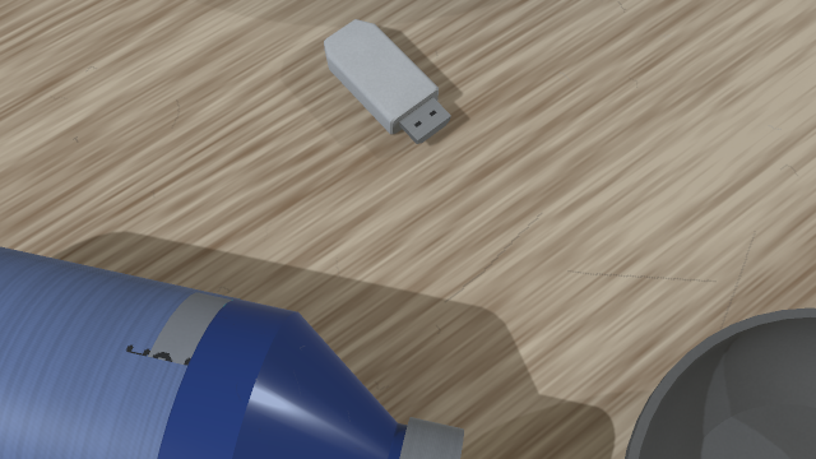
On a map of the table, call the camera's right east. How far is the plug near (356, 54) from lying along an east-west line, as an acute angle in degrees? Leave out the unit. 50
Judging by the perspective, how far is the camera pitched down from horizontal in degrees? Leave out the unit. 67
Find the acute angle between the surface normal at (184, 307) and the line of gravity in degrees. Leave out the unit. 44
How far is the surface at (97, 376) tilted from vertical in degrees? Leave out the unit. 86
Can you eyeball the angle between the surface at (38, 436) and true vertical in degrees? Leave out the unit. 71
